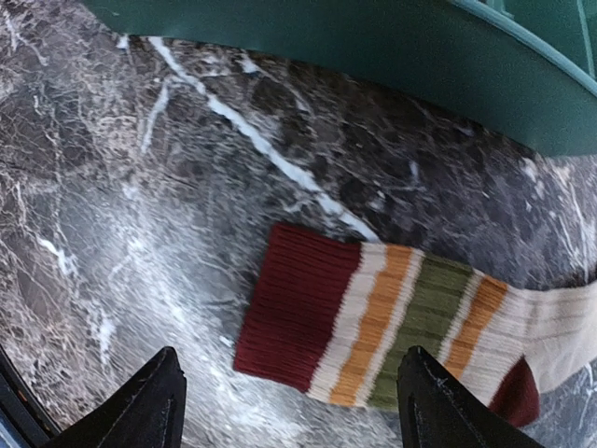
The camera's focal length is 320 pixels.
Operator: If this photo were placed immediately to the left of another photo, would the green compartment tray at <459, 55> be closer to the join than to this photo's outer edge?
Robot: Yes.
Operator: If the robot shifts sideways to the camera's right, does it go away from or toward the green compartment tray at <459, 55>?
Robot: Toward.
